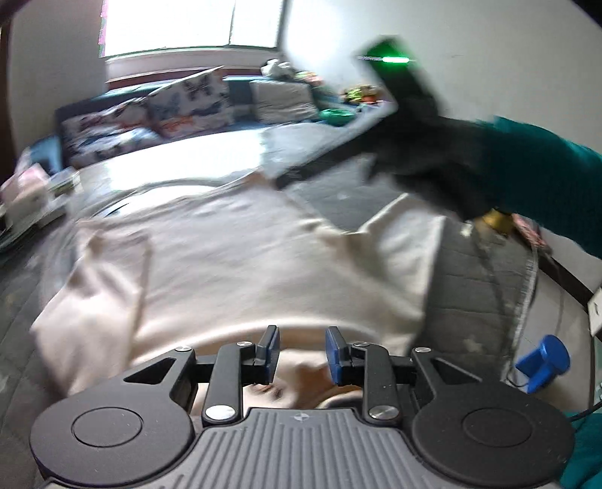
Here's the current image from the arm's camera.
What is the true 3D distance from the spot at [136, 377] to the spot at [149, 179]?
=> 41.6 cm
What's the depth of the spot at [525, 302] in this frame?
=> 28.9 cm
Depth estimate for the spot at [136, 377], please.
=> 7.1 cm
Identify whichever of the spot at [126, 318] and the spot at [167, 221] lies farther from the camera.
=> The spot at [167, 221]
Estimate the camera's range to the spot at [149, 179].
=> 39.4 cm
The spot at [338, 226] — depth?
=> 34.7 cm
